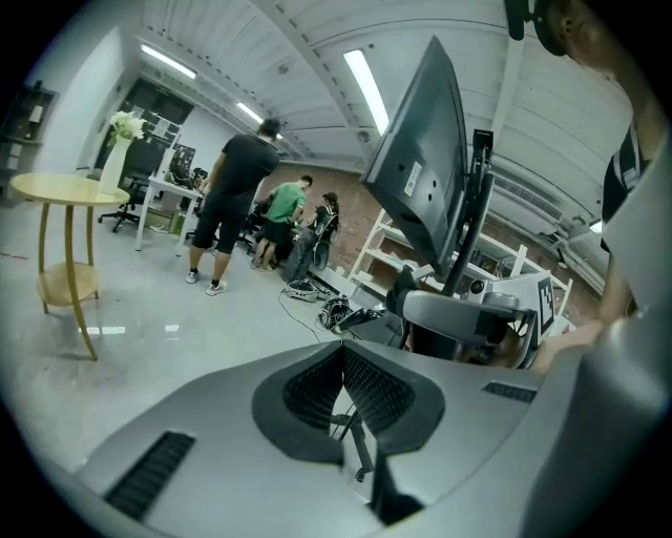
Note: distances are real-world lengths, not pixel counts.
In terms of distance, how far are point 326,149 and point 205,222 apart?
3.717m

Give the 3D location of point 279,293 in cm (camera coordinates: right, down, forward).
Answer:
(-77.2, 38.5, 202.4)

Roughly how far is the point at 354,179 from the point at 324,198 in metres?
1.347

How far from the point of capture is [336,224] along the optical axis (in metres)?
2.475

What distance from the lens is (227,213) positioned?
114.2cm

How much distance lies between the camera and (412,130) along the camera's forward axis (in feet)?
0.685

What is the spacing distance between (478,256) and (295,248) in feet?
8.575

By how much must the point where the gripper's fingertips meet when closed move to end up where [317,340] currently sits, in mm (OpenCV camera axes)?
(-204, 688, 1339)

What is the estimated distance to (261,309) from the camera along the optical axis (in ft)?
4.892

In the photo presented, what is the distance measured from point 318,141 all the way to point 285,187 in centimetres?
220.3

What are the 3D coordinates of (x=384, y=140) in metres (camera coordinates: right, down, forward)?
(0.074, -0.197, 0.208)

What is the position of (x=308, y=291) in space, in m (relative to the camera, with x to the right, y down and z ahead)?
(-0.413, 0.373, 2.169)

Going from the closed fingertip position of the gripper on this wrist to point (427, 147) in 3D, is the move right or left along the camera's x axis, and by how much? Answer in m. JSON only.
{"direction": "right", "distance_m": 0.169}

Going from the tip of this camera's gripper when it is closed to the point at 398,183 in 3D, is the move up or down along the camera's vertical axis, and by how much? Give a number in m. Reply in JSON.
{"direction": "up", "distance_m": 0.178}

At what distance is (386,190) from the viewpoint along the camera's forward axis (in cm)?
21.5

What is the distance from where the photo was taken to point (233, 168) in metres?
1.002

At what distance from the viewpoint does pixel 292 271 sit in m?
2.463

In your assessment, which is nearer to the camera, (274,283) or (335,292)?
(274,283)

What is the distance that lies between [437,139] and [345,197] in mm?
3325

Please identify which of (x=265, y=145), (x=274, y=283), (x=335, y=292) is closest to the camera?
(x=265, y=145)

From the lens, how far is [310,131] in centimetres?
300.6

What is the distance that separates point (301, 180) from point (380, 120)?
1.394 m

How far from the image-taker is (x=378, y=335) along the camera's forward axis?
2.329 ft

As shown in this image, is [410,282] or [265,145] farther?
[265,145]

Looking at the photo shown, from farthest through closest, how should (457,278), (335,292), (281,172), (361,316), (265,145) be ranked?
(281,172)
(335,292)
(361,316)
(265,145)
(457,278)

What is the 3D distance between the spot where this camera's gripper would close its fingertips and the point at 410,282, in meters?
0.063

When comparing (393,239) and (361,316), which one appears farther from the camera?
(393,239)
